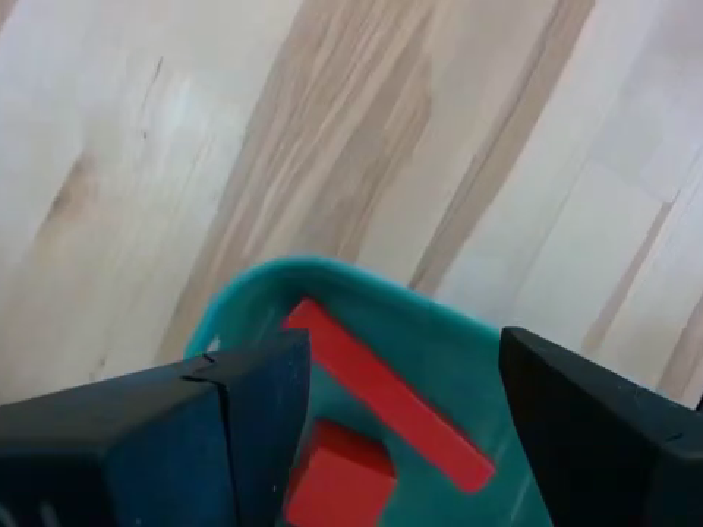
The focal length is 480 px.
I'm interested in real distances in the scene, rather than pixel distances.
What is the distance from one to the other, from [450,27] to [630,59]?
8.2 cm

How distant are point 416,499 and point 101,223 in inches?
6.65

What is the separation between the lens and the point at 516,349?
9.7cm

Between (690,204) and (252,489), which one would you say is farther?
(690,204)

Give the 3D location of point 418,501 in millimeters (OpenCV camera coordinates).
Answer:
(28, 100, 198)

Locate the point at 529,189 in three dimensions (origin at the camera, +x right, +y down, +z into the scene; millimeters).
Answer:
(76, -31, 200)

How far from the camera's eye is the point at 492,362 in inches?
7.74

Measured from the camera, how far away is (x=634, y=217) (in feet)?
0.676

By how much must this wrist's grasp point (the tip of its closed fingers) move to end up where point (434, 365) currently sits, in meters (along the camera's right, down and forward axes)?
(0.022, 0.022, 0.087)

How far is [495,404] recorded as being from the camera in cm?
19.9

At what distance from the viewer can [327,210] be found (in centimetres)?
19.2

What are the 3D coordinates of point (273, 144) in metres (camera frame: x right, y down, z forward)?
(-0.031, -0.047, 0.188)

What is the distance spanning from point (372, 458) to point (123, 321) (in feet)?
0.357

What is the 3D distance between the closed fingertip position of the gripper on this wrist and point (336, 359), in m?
0.071

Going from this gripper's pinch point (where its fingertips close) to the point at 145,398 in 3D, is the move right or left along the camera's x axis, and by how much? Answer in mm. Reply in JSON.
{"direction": "left", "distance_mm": 37}

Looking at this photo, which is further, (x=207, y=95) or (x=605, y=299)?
(x=605, y=299)

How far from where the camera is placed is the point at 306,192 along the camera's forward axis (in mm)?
190

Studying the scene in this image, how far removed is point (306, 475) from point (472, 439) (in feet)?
0.249

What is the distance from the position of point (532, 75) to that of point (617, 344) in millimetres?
124

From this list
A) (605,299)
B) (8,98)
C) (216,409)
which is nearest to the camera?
(216,409)

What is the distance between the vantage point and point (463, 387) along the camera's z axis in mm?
198

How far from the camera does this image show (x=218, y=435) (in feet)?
0.199

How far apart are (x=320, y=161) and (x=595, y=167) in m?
0.119

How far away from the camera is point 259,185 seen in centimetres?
18.8

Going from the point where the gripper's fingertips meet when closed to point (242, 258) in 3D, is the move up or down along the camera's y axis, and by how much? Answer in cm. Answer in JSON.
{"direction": "up", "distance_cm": 2.2}

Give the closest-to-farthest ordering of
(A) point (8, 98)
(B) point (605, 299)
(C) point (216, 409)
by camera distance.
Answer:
(C) point (216, 409), (A) point (8, 98), (B) point (605, 299)

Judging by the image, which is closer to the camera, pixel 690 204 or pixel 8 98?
pixel 8 98
